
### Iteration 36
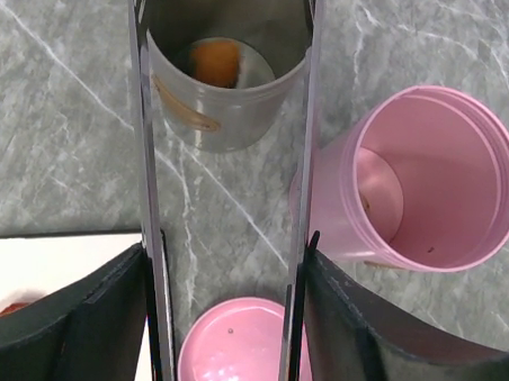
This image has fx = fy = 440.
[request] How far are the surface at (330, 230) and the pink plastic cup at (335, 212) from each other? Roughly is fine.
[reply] Approx. 3 centimetres

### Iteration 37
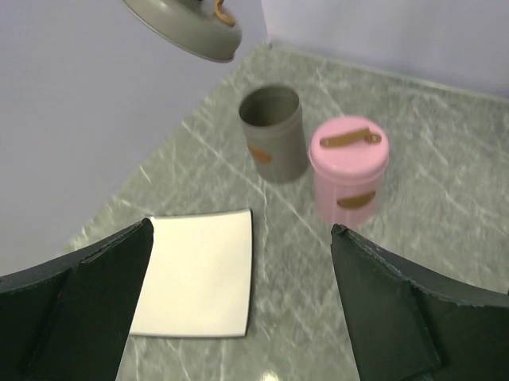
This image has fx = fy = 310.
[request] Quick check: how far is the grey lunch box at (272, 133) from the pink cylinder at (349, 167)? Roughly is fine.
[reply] Approx. 14 centimetres
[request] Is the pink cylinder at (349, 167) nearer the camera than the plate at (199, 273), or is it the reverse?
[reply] The pink cylinder
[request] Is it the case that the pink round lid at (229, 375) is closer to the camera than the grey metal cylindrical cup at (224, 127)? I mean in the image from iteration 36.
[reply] No
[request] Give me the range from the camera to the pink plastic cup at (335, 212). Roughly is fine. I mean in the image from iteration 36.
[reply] Approx. 27 centimetres
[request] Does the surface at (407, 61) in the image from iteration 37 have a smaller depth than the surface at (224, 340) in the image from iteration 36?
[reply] No
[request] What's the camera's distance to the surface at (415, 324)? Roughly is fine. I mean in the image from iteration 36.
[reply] Approx. 8 centimetres
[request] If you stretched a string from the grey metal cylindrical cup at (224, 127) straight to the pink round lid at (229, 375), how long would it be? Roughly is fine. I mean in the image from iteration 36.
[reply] Approx. 20 centimetres
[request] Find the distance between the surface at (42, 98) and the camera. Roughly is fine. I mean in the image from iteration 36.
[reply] Approx. 38 centimetres
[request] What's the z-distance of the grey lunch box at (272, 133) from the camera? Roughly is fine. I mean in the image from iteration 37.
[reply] Approx. 49 centimetres
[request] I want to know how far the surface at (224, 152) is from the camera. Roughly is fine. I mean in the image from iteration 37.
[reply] Approx. 68 centimetres
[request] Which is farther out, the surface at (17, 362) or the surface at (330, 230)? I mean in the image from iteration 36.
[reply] The surface at (330, 230)
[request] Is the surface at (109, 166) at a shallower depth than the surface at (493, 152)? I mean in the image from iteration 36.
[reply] No
